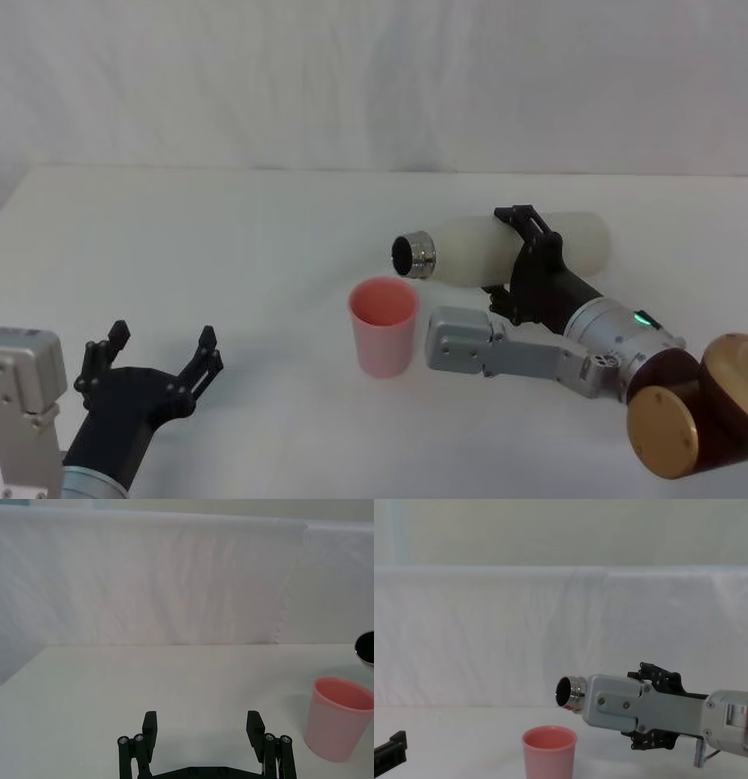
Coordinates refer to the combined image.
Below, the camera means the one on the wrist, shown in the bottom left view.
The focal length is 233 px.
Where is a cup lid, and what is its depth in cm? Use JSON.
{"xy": [340, 718], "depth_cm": 27.0}
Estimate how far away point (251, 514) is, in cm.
57.9
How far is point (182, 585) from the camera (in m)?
0.545
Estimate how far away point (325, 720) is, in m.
0.285
